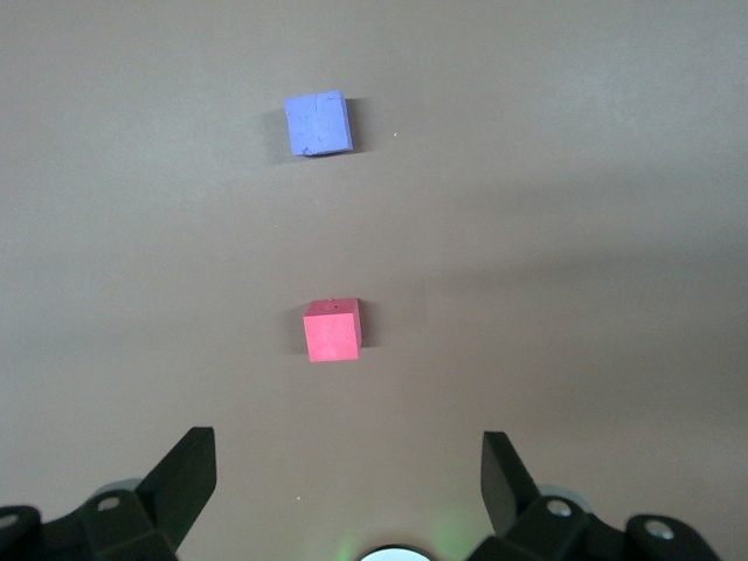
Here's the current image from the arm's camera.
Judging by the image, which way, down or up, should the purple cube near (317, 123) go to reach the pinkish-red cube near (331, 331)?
Down.
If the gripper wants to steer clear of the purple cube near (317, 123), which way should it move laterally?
Right.
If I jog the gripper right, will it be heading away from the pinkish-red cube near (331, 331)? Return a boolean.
True
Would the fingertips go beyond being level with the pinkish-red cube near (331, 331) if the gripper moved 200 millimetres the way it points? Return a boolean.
False
